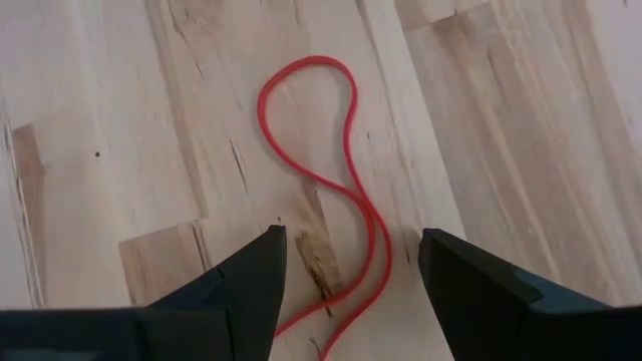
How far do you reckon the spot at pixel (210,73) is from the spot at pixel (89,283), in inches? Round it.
3 in

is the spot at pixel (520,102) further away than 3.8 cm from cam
yes

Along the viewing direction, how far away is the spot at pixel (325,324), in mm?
99 mm

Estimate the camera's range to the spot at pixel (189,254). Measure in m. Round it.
0.11 m

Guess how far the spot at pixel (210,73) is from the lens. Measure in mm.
105 mm

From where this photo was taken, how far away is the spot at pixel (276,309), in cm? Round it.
9 cm

